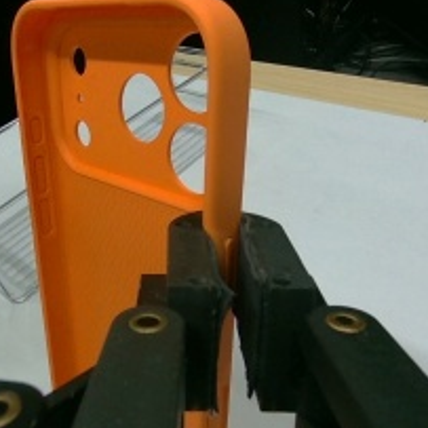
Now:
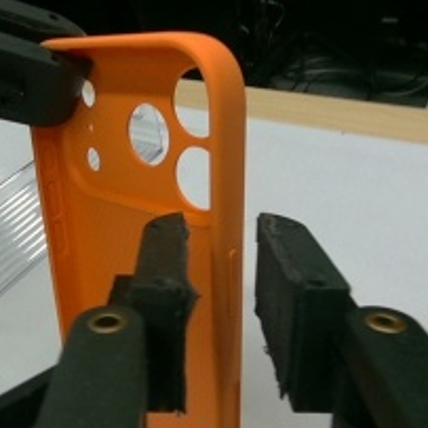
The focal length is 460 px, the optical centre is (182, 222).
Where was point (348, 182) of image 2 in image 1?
out of view
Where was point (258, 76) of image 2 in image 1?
[320, 62]
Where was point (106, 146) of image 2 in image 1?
moved
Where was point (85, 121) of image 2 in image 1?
moved
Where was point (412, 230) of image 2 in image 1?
out of view
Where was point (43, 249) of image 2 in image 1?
hidden
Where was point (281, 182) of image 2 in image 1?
[355, 169]
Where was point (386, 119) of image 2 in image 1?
out of view
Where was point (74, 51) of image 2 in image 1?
moved
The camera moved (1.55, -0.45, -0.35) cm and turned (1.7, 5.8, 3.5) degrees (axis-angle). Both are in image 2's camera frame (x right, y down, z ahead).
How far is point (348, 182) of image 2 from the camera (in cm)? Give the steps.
In image 1: out of view, so can't triangulate
Depth by eye ≈ 36.0 cm
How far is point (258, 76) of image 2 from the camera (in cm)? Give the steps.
In image 1: (320, 62)
Lens distortion: small
Without the rotation = (320, 62) rotated by (-1.7, -5.8, -3.5) degrees = (260, 74)
Parallax in x = 260 - 258 = 2 px, too small to triangulate
Depth by eye ≈ 177.6 cm
